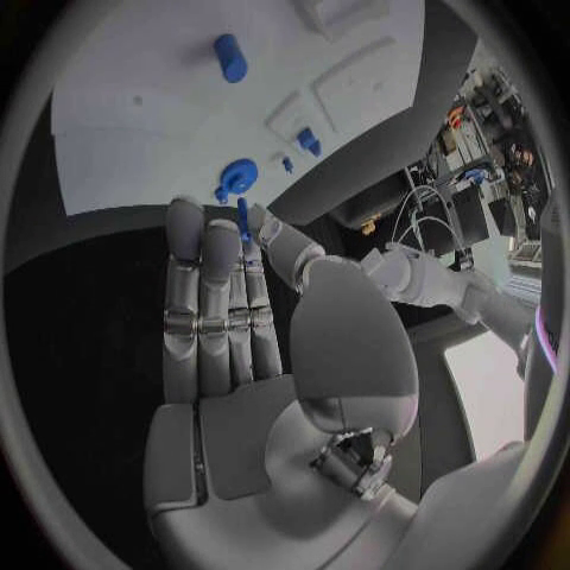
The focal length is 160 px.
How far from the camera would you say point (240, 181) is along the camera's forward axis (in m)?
0.221

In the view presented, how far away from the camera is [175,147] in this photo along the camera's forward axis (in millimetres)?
129

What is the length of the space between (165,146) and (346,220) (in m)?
1.390

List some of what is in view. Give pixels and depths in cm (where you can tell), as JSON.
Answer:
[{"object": "disc", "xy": [239, 181], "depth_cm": 22.0}, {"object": "thin blue peg", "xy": [244, 220]}]

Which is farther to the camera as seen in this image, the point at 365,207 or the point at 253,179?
the point at 365,207

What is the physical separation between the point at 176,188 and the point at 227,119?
0.112 metres

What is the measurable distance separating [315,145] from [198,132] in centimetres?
17.4

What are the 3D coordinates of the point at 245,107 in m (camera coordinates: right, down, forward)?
(-0.038, -0.151, 0.128)

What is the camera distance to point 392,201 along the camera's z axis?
3.382 ft

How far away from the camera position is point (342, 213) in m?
1.254

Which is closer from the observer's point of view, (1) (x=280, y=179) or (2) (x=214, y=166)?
(2) (x=214, y=166)

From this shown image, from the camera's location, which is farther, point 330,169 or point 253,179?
point 330,169

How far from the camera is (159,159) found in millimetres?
129

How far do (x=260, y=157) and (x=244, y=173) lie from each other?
0.034 meters

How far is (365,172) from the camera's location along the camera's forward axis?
0.422 meters

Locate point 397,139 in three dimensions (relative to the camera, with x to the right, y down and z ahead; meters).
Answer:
(0.292, -0.290, 0.271)

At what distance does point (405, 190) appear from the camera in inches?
36.70

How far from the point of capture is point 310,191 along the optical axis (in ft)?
1.429
